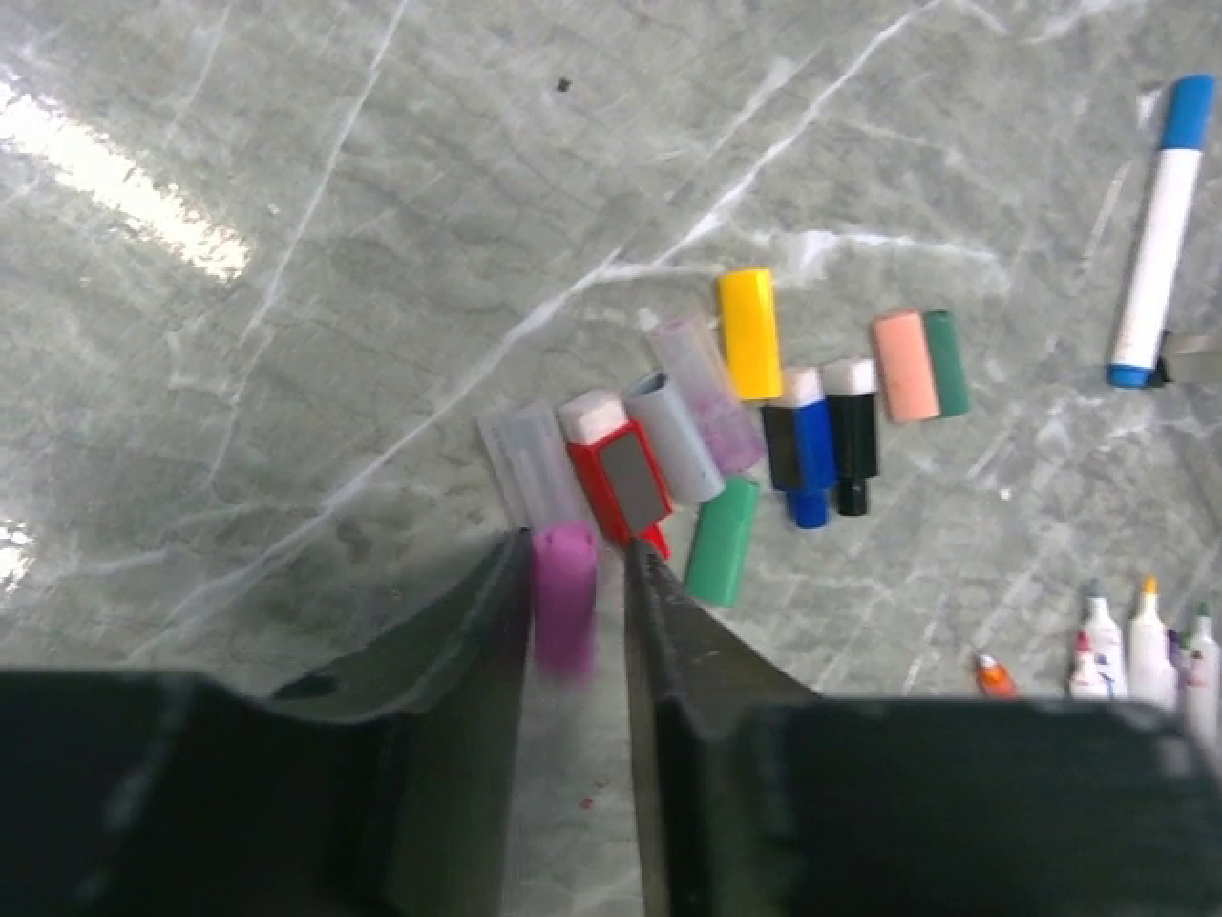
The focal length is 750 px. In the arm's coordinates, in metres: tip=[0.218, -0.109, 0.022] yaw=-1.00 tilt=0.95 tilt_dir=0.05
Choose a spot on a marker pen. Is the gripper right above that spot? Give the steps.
Marker pen: at (608, 447)
Where the gripper would land: (574, 550)
Gap right in the picture ≈ 0.009 m
Gap up in the picture ≈ 0.021 m
Picture right, in the arm's axes = (cos(yaw), sin(yaw)) = (cos(-1.00), sin(-1.00)) = (0.540, -0.841)
Picture up, in the arm's axes = (-sin(yaw), cos(yaw)) = (0.841, 0.540)
Move = gap right × picture right + gap up × picture up = 0.009 × (0.540, -0.841) + 0.021 × (0.841, 0.540) = (0.023, 0.004) m
Goal = tip + move = (0.218, -0.109) + (0.023, 0.004) = (0.241, -0.105) m
Length of the move = √(0.023² + 0.004²) = 0.023 m
Lined up (within 0.02 m)? 0.023 ≥ 0.02, so no
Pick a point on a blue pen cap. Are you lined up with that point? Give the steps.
Blue pen cap: at (1190, 106)
Where the gripper would land: (574, 550)
Gap right in the picture ≈ 0.266 m
Gap up in the picture ≈ 0.142 m
Picture right, in the arm's axes = (cos(yaw), sin(yaw)) = (cos(-1.00), sin(-1.00)) = (0.540, -0.841)
Picture up, in the arm's axes = (-sin(yaw), cos(yaw)) = (0.841, 0.540)
Move = gap right × picture right + gap up × picture up = 0.266 × (0.540, -0.841) + 0.142 × (0.841, 0.540) = (0.263, -0.147) m
Goal = tip + move = (0.218, -0.109) + (0.263, -0.147) = (0.481, -0.256) m
Length of the move = √(0.263² + (-0.147)²) = 0.301 m
Lined up (within 0.02 m)? 0.301 ≥ 0.02, so no
